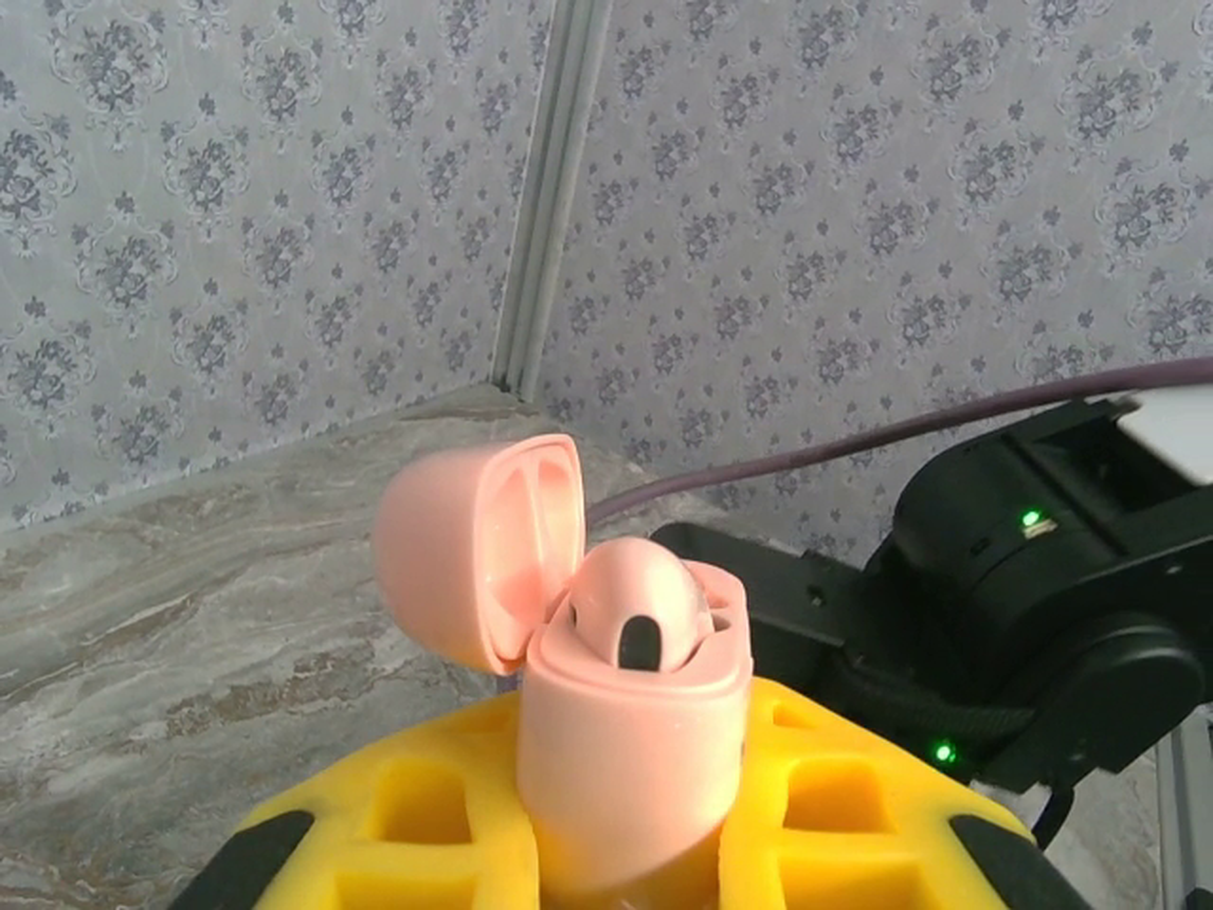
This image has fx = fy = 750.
Estimate the distance from the camera to the earbud near (x=637, y=605).
Answer:
6 centimetres
